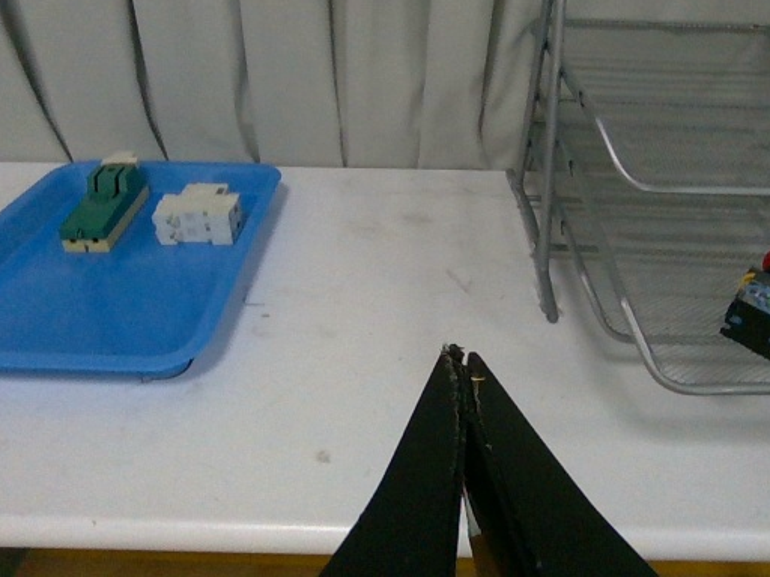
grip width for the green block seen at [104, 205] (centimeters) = 5.8
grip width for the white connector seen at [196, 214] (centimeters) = 8.4
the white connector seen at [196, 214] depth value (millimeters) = 588
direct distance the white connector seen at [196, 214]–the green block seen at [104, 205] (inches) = 4.1
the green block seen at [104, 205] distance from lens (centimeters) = 61.0
